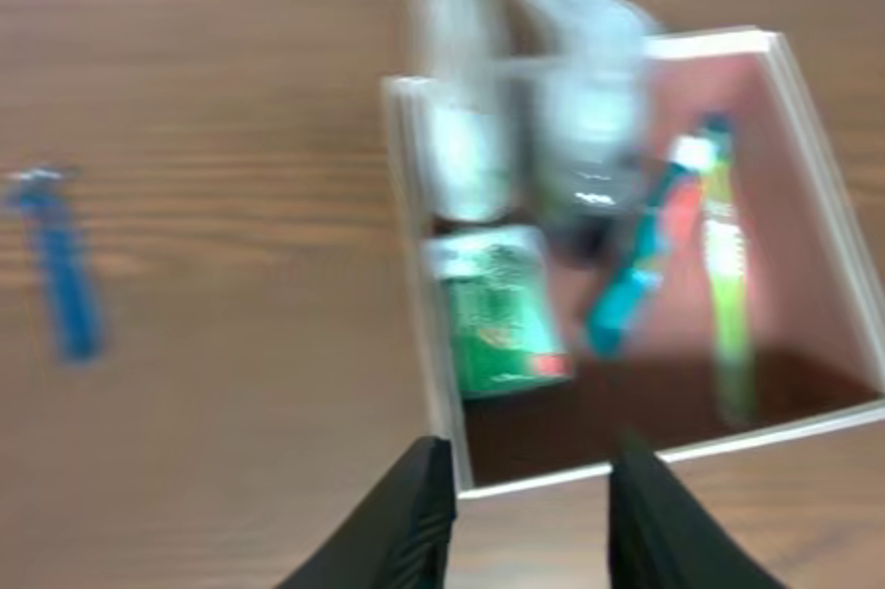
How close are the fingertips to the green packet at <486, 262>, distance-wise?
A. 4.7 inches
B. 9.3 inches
B. 9.3 inches
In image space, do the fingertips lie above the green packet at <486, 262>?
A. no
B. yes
A. no
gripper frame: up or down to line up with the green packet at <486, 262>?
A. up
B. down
B. down
